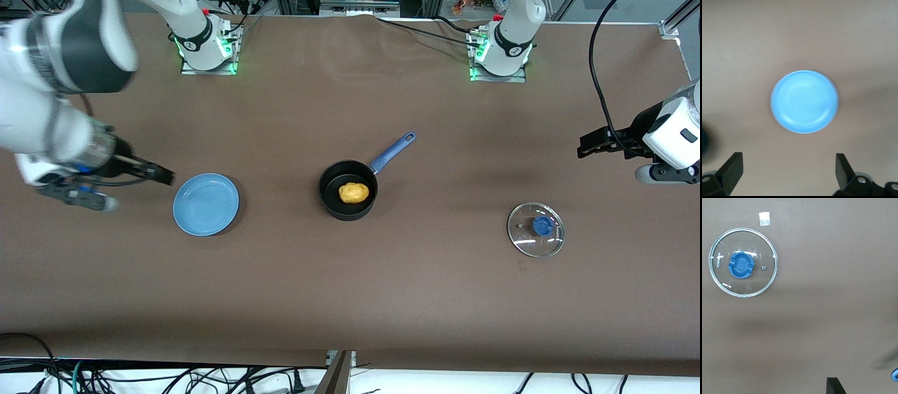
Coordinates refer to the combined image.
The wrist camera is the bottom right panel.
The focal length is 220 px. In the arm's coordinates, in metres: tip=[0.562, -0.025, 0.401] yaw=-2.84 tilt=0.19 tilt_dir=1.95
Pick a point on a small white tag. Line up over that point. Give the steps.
Small white tag: at (764, 217)
Going straight down, the gripper lands at: (770, 280)
Offset right in the picture ≈ -0.012 m
Offset up in the picture ≈ 0.153 m
Picture right, in the arm's axes = (cos(yaw), sin(yaw)) = (cos(-2.84), sin(-2.84)) = (-0.955, -0.297)
Picture up, in the arm's axes = (-sin(yaw), cos(yaw)) = (0.297, -0.955)
Move = offset right × picture right + offset up × picture up = -0.012 × (-0.955, -0.297) + 0.153 × (0.297, -0.955) = (0.057, -0.143) m
New position = tip + move = (0.562, -0.025) + (0.057, -0.143) = (0.619, -0.168) m
Length of the move = √(0.057² + (-0.143)²) = 0.154 m
Lined up already (within 0.02 m)? 0.154 ≥ 0.02, so no
